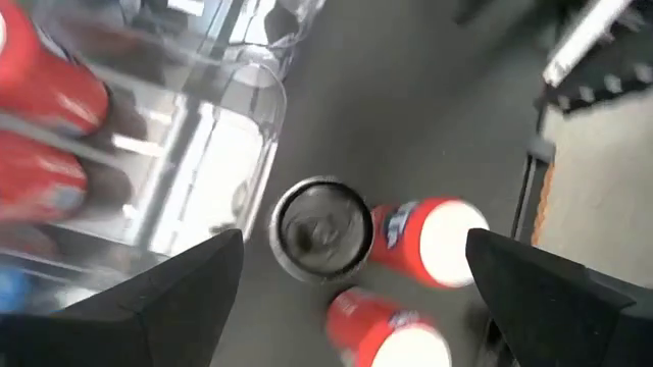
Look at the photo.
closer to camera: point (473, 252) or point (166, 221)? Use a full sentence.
Point (473, 252) and point (166, 221) differ in depth, and the closer of them is point (473, 252).

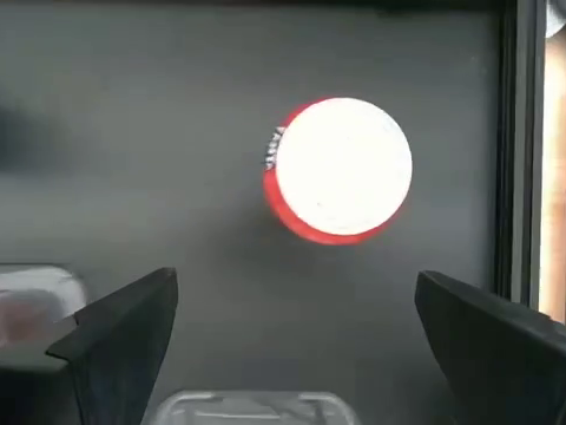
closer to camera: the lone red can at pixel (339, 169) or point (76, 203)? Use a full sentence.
The lone red can at pixel (339, 169) and point (76, 203) differ in depth, and the closer of them is the lone red can at pixel (339, 169).

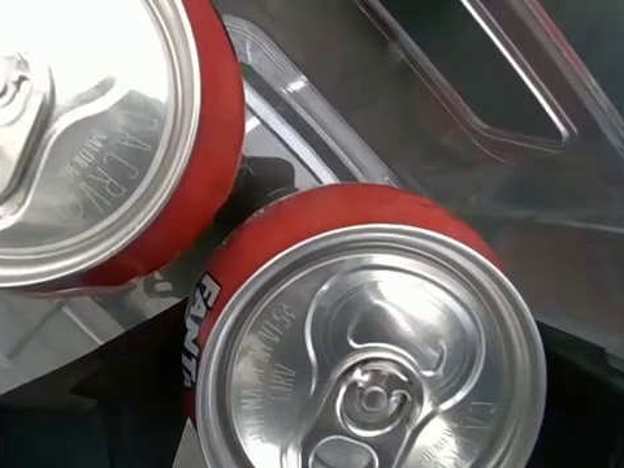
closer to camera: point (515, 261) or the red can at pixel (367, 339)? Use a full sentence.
Point (515, 261) and the red can at pixel (367, 339) differ in depth, and the closer of them is the red can at pixel (367, 339).

